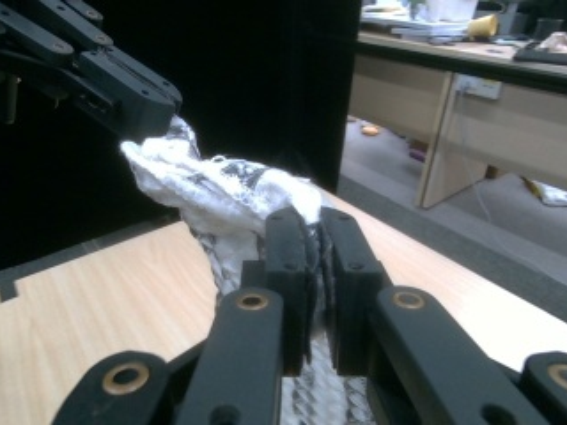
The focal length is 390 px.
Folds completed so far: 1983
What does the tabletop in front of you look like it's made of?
It looks like light-coloured wood or wood laminate.
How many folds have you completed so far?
1983 folds
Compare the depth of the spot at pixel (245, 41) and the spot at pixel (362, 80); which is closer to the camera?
The spot at pixel (245, 41).
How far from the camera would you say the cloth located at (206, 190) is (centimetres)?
10.6 centimetres.
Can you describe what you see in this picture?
Two black robot grippers are holding up a crumpled grey and white cloth over a light wooden table, with an office desk in the background.
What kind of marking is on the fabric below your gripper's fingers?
A grey and white repeating pattern
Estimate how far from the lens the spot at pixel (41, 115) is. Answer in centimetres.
97.0 centimetres.
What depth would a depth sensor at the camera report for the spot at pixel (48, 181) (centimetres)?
104.9 centimetres.
